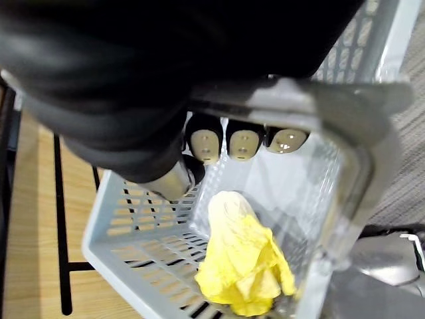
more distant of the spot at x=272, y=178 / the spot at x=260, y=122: the spot at x=272, y=178
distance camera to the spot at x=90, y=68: 4.6 cm
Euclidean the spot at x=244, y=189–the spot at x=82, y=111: 31.3 cm
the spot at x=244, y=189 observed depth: 34.6 cm
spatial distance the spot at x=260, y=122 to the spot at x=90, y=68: 5.5 cm
